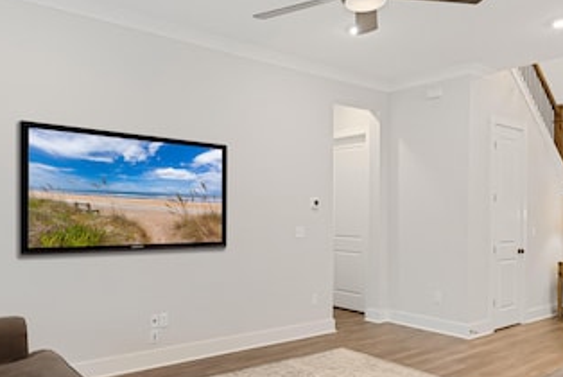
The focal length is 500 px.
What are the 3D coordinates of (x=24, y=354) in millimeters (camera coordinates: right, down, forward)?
(-1362, 879, 2556)

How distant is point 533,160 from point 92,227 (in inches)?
201

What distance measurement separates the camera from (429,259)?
17.9ft

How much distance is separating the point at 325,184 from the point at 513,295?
2553mm

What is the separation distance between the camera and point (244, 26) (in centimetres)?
415

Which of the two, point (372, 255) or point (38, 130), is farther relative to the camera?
point (372, 255)

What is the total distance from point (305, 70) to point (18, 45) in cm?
265

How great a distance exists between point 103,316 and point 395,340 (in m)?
2.80

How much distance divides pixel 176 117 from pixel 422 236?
3.02 meters

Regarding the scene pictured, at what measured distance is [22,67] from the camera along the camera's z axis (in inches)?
135

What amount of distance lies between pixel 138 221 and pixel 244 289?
3.99 ft

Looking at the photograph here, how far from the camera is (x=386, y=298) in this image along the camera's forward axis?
578cm

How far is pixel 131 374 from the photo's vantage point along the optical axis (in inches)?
147

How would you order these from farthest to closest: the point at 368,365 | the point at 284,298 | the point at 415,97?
1. the point at 415,97
2. the point at 284,298
3. the point at 368,365

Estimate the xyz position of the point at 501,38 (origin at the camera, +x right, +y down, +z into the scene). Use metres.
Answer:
(1.89, -1.29, 4.42)

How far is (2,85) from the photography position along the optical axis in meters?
3.34

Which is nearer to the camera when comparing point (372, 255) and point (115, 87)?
point (115, 87)

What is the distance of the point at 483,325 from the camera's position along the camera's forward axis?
5.17m

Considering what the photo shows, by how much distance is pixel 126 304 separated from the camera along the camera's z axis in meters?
3.82

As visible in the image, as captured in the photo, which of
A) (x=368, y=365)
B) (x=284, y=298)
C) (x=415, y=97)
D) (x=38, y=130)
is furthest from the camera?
(x=415, y=97)

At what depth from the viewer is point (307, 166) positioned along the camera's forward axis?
505 centimetres

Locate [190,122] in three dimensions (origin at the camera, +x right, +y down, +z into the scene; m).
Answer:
(-0.78, -0.55, 4.24)

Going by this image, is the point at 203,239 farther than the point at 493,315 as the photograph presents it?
No
